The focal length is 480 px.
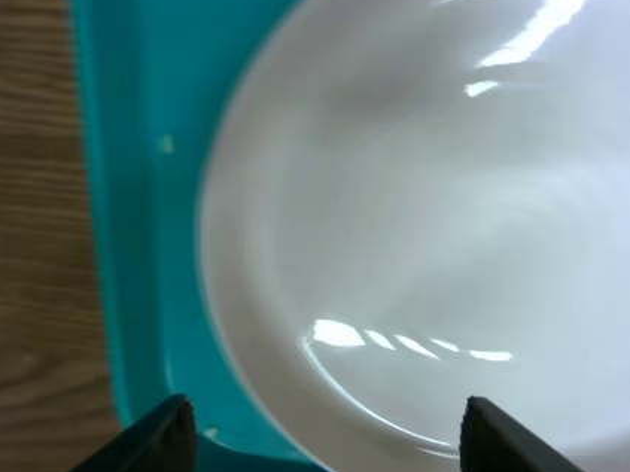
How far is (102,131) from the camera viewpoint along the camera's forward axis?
0.15m

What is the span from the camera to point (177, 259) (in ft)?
0.58

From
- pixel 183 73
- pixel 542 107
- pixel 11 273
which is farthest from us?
pixel 11 273

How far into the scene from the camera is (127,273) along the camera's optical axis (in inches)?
6.80

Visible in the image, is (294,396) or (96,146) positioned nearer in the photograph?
(96,146)

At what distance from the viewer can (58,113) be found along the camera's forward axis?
0.564 feet

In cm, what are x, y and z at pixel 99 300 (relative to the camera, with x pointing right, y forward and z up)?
(-8.5, 19.1, -2.5)

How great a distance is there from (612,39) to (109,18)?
0.485ft

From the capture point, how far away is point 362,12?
138mm

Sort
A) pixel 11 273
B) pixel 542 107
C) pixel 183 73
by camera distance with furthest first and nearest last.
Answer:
pixel 11 273 > pixel 183 73 > pixel 542 107

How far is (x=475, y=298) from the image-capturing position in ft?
0.51

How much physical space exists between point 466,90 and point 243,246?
8.7 centimetres

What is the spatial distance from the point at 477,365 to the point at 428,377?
0.057 ft

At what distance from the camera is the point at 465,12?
136 millimetres

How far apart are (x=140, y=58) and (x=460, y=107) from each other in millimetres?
102

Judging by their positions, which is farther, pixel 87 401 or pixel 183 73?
pixel 87 401

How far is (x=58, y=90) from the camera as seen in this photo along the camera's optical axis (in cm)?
17.0

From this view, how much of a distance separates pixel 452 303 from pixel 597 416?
0.07m

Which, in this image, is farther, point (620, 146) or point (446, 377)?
point (446, 377)

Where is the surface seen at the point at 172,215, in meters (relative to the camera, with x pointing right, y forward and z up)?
(-0.051, 0.173, 0.007)

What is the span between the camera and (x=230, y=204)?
0.16 metres

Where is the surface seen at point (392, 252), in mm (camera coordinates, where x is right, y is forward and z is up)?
(25, 157, -5)

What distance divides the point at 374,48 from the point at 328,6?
0.057 ft
